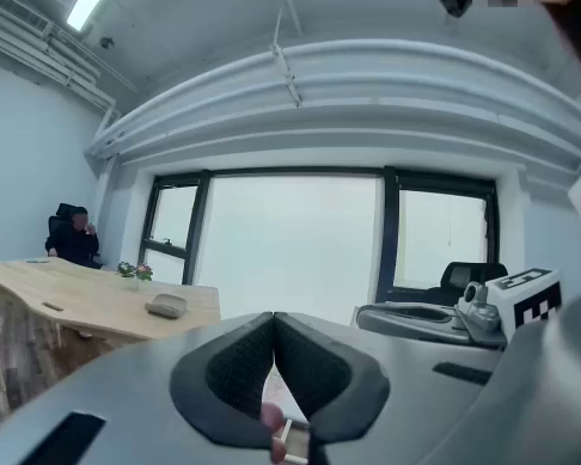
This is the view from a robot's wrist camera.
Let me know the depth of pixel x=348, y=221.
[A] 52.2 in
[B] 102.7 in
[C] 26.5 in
[A] 52.2 in
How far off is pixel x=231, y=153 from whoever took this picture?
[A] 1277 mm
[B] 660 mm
[A] 1277 mm
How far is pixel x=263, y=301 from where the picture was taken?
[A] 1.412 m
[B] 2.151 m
[A] 1.412 m
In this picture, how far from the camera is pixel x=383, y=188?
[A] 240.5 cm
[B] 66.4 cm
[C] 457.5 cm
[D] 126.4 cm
[D] 126.4 cm
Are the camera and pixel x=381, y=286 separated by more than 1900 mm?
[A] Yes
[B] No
[B] No
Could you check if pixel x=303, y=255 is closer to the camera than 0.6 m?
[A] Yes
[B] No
[B] No
